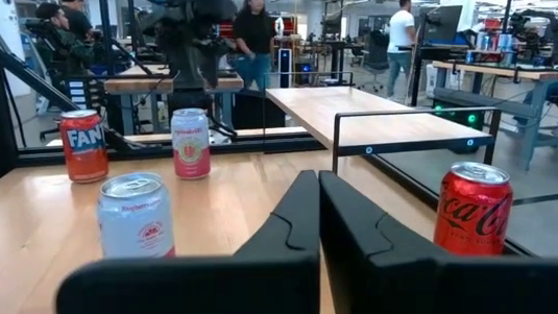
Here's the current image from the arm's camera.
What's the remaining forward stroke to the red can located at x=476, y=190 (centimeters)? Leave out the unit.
18.7
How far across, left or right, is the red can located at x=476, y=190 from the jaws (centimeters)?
right by 17.3
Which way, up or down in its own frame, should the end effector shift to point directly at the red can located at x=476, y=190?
down
